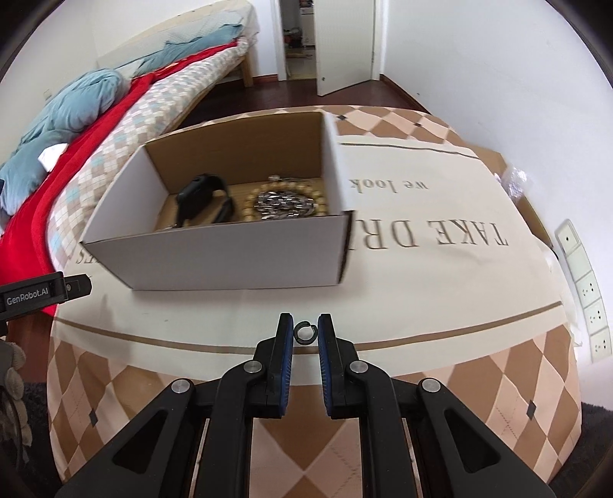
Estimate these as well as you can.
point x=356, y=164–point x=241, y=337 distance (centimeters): 20.4
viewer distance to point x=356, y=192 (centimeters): 21.2
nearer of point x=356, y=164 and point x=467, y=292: point x=467, y=292
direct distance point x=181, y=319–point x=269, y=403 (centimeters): 11.9
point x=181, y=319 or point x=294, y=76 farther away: point x=294, y=76
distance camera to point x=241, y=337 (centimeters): 14.7
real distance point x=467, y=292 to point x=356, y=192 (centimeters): 13.4
